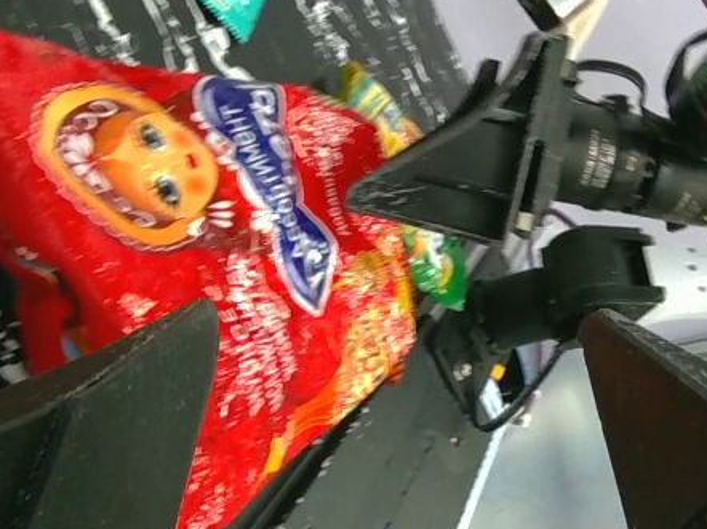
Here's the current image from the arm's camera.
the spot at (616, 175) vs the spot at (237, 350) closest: the spot at (237, 350)
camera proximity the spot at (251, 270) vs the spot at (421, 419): the spot at (251, 270)
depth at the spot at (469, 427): 0.487 m
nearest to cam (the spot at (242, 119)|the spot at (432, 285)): the spot at (242, 119)
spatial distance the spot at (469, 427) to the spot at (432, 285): 0.116 m
